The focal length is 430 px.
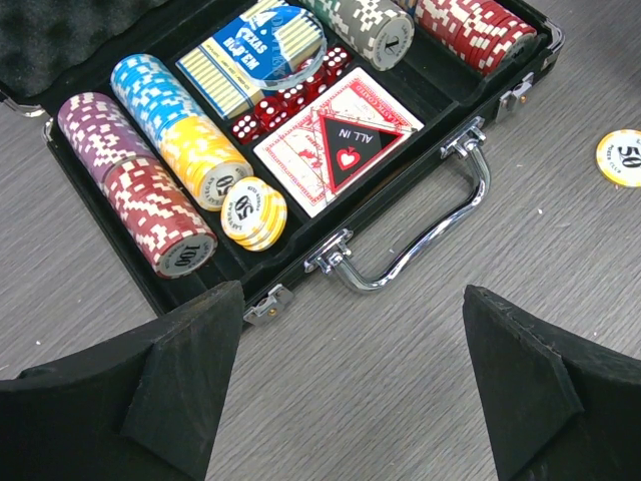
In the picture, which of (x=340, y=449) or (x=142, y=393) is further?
(x=340, y=449)

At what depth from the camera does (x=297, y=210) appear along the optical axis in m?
0.263

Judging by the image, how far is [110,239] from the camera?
0.271m

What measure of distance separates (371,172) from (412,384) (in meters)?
0.121

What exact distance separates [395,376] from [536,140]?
0.576 ft

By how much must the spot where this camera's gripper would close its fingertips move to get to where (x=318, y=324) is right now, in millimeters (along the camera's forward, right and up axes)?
(115, -11, -32)

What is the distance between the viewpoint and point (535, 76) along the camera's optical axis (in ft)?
0.853

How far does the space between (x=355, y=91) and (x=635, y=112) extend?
18.4 cm

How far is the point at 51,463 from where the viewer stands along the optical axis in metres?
0.064

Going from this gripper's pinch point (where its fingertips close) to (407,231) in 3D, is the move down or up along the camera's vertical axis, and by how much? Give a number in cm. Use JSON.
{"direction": "up", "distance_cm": 2.4}

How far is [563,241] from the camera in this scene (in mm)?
247

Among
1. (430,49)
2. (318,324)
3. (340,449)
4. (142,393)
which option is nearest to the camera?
(142,393)

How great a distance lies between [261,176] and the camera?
0.278m

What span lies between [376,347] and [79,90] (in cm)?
26.3

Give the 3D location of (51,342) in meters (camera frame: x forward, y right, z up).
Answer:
(0.299, -0.175, -0.067)

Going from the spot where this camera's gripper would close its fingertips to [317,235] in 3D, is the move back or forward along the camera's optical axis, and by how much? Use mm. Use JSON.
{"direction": "forward", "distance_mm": 97}

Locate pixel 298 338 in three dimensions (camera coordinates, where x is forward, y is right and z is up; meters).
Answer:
(0.264, -0.012, -0.059)

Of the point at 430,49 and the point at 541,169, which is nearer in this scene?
the point at 541,169

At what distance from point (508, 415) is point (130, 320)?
25.3cm

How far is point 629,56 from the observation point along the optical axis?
0.276m

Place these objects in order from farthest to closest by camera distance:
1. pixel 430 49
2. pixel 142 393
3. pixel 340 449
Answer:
pixel 430 49 > pixel 340 449 > pixel 142 393

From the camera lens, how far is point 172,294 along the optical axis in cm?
26.5

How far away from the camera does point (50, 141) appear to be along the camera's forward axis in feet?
1.014

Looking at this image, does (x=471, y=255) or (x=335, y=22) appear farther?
(x=335, y=22)

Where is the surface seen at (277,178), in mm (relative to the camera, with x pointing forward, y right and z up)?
(275, -26, 39)

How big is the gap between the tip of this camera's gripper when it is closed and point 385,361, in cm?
11.5

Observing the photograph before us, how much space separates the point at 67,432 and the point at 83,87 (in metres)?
0.305
